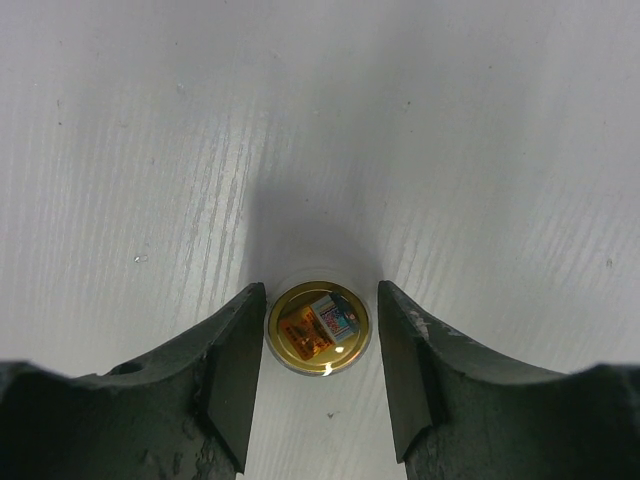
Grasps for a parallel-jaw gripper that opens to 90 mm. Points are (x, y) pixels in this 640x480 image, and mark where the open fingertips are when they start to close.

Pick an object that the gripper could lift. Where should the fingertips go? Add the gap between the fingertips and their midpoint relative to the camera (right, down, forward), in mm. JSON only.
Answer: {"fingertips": [[243, 326], [399, 318]], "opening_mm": 61, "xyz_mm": [-2, 33, 154]}

